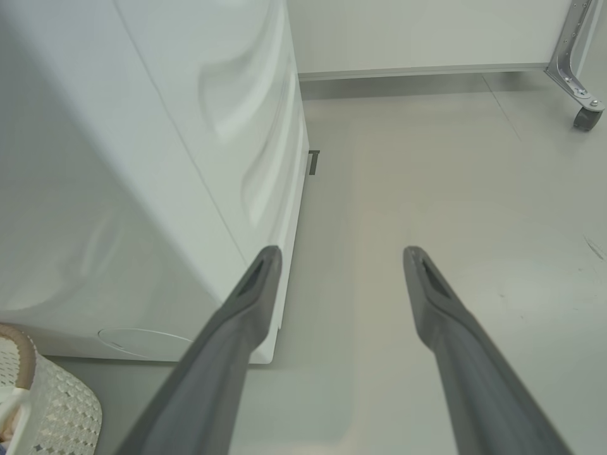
The segment joining point <262, 239> and the caster wheel at <586, 117> has a length of 27.7 inches.
From the lens, the caster wheel at <586, 117> is about 22.9 inches away.
Point <262, 239> has a depth from the camera of 12.8 inches.
